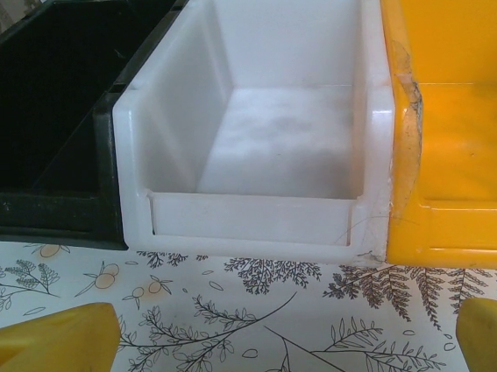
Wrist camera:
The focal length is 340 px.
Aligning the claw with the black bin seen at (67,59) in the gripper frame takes 6.7 in left and 1.9 in up.
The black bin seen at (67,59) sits 11.0 in from the gripper's fingertips.
